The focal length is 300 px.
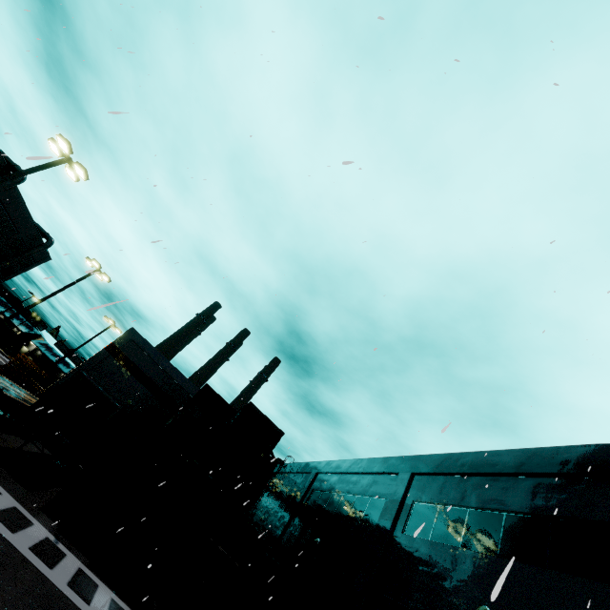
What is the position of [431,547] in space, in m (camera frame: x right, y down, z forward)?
(4.82, 9.25, 11.63)

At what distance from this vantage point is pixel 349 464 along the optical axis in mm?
20891

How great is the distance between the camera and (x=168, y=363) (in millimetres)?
33469

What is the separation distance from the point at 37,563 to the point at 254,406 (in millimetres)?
9500

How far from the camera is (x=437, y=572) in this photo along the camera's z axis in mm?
10719

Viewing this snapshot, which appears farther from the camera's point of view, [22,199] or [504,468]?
[22,199]

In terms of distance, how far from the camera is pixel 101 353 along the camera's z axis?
103ft

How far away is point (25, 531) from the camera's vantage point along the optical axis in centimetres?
884

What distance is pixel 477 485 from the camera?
473 inches

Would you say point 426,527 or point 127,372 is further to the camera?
point 127,372

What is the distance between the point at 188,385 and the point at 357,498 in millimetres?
22254

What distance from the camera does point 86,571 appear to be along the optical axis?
9797 millimetres

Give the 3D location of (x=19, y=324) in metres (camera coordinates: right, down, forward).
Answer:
(-69.73, 4.77, 74.50)

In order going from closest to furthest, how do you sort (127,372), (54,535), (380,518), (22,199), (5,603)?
(5,603), (54,535), (380,518), (127,372), (22,199)

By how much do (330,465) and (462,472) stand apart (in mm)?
12434

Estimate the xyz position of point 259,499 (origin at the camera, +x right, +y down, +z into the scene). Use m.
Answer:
(-4.38, 18.86, 29.52)

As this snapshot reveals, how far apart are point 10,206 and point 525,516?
198 feet

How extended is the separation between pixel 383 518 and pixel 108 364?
29.6 metres

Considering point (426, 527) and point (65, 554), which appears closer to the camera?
point (65, 554)

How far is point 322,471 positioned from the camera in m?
23.4

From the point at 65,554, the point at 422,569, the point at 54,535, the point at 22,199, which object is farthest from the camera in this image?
the point at 22,199

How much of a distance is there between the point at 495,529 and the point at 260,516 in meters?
22.7

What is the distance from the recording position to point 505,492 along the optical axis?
10922 mm
